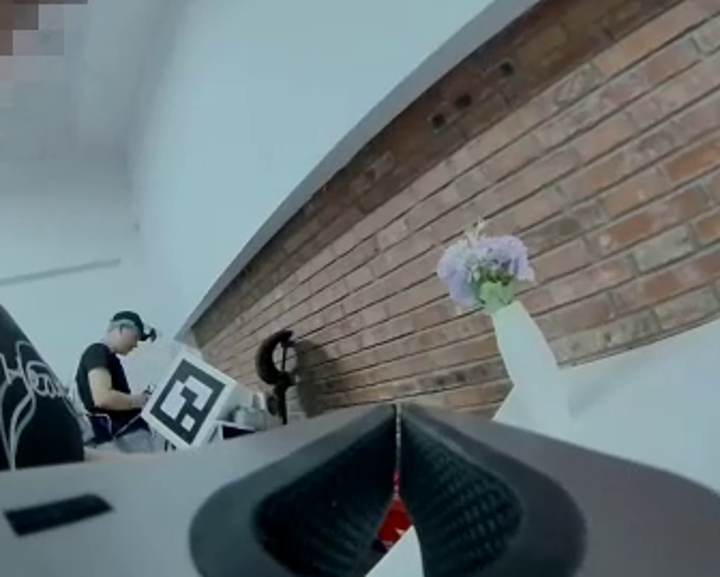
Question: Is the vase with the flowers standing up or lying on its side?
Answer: The vase is standing upright.

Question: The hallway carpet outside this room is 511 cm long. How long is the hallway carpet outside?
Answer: 511 cm

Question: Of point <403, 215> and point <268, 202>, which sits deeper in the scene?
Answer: point <268, 202>

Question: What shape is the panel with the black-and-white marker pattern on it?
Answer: It is a square.

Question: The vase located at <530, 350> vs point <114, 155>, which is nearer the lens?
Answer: the vase located at <530, 350>

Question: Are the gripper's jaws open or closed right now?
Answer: Closed, or very nearly so.

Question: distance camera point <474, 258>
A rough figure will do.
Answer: ~0.4 metres

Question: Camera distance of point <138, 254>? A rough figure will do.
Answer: ~2.4 metres

